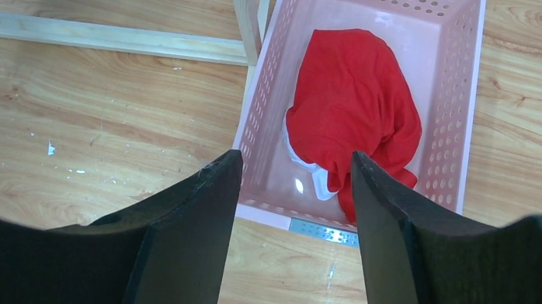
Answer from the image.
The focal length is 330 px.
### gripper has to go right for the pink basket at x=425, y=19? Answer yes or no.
yes

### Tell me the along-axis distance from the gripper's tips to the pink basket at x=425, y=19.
287 millimeters

